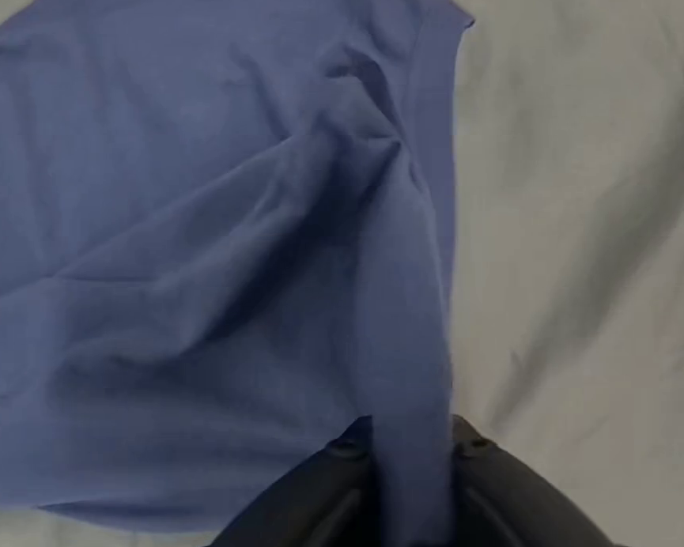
1. Looking at this photo, what's the depth of the spot at pixel column 248, row 14 in cm?
Maybe 22.3 cm.
2. Estimate, in the real 3D scene, the distance from the spot at pixel column 493, row 377 to the spot at pixel column 175, row 193. Answer in cm.
The distance is about 15.9 cm.
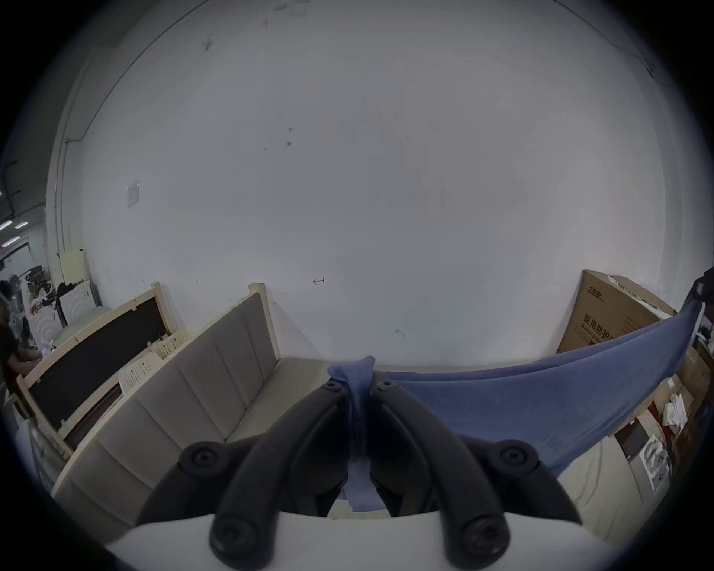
3. Looking at this photo, what's the depth of the spot at pixel column 450, row 273 in cm?
Maybe 74.2 cm.
4. Estimate, in the real 3D scene, the distance from the spot at pixel column 479, row 200 to the spot at pixel column 348, row 294. Answer in cm.
The distance is about 61.3 cm.
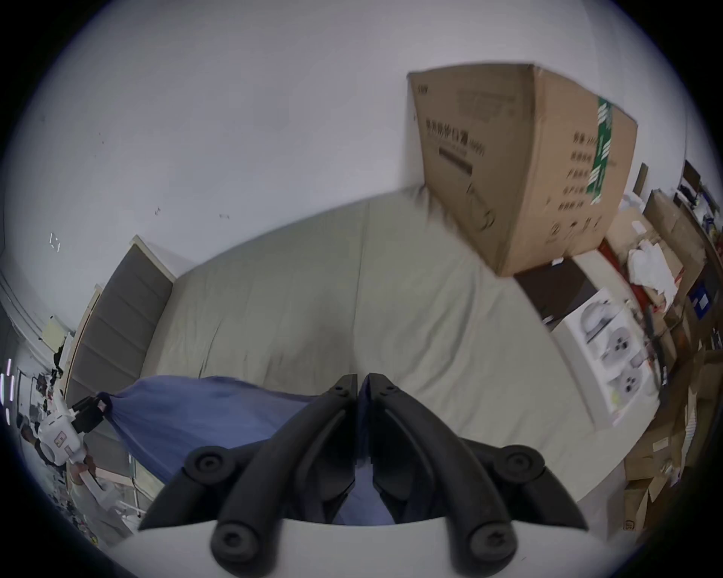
5. Looking at this photo, what's the depth of the spot at pixel column 395, row 103 in cm?
Maybe 61.3 cm.
6. Estimate, in the real 3D scene, the distance from the spot at pixel column 510, row 255 to the spot at pixel column 388, row 150. Answer in cm.
The distance is about 64.1 cm.
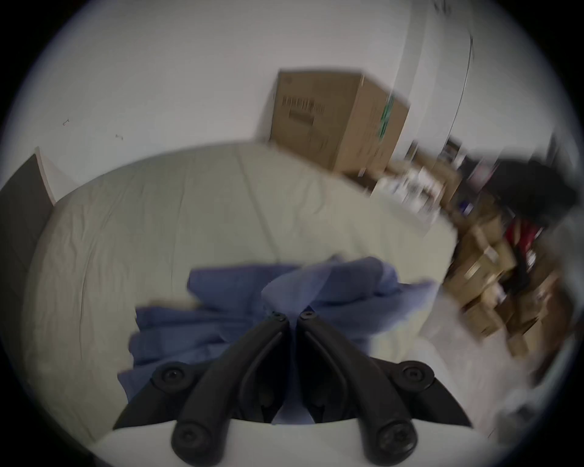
7. Looking at this photo, what's the depth of the spot at pixel column 378, row 160 in cm?
Maybe 87.2 cm.
8. Estimate, in the real 3D scene, the distance from the spot at pixel column 378, row 160 to the spot at pixel column 366, row 171. Answer in cm.
The distance is about 11.2 cm.
